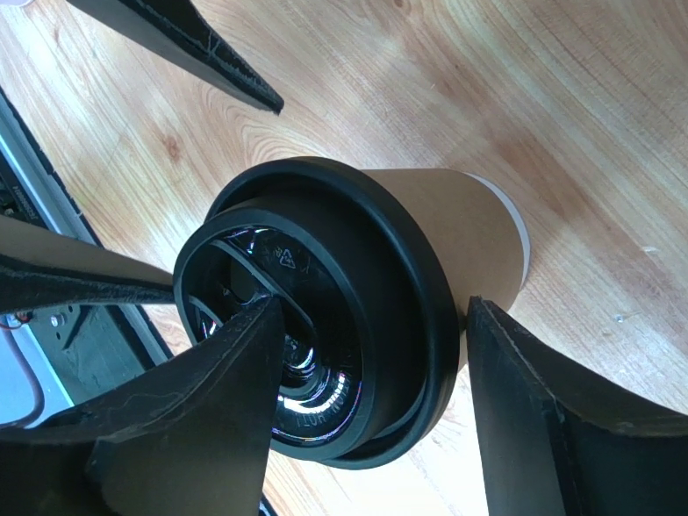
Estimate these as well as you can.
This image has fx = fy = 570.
The z-distance from the camera to pixel (621, 370) is 198 mm.
The z-distance from the camera to pixel (197, 177) is 320 mm.
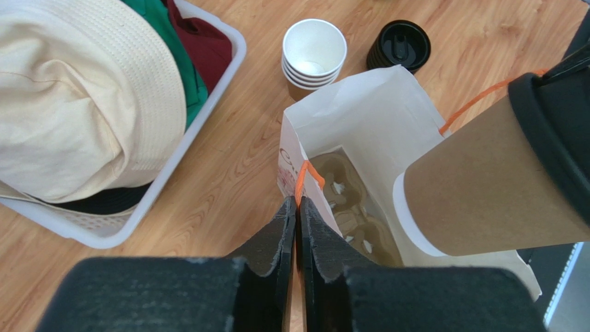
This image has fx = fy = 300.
The z-distance from the camera to pixel (103, 209) is 416 mm.
The z-distance from the camera to pixel (557, 156) is 112 mm.
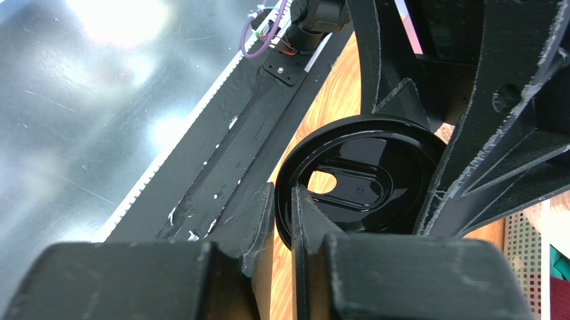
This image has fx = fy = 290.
The z-distance from the camera to pixel (62, 294) is 31 mm.
The z-distance from the camera to pixel (25, 179) is 387 mm.
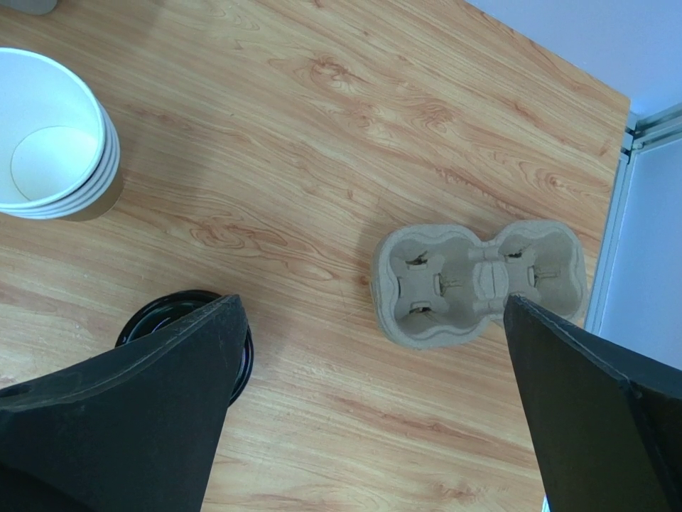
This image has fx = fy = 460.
The z-distance from the camera to pixel (557, 387) is 104 mm.
The z-distance from the camera to pixel (94, 242) is 384 mm.
